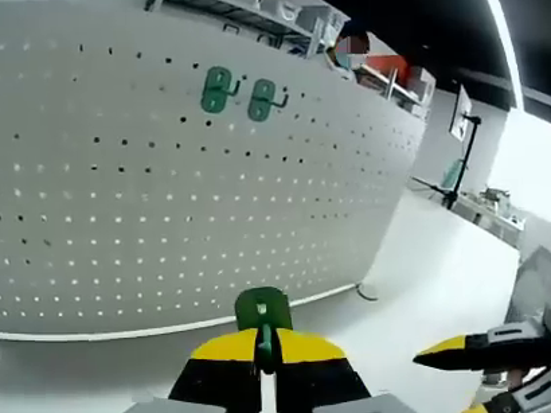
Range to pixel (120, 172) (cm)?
Pixel (120, 172) sits about 23.0cm away.
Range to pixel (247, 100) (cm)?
Pixel (247, 100) sits about 26.9cm away.
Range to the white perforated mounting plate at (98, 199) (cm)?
The white perforated mounting plate at (98, 199) sits about 22.7cm away.
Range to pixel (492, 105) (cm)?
Pixel (492, 105) sits about 394.7cm away.
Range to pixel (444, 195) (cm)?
Pixel (444, 195) sits about 198.4cm away.
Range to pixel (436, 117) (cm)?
Pixel (436, 117) sits about 439.7cm away.
